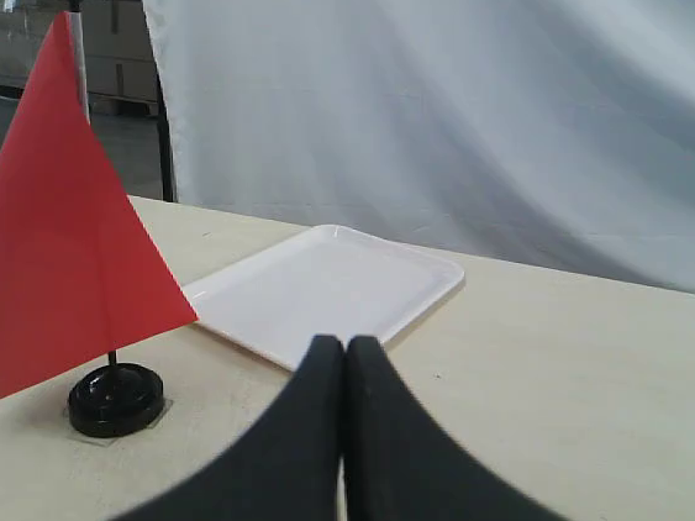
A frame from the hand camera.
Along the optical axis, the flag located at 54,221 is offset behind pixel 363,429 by 26.0 centimeters.
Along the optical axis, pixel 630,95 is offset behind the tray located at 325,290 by 45.7 centimeters.
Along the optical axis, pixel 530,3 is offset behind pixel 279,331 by 51.0 centimeters.
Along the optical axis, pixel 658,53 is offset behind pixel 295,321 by 47.6 centimeters.
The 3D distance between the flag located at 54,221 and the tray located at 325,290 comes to 30.0 centimeters.
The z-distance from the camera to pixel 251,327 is 53.5 centimeters.
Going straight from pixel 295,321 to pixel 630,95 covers 81.4 centimeters.
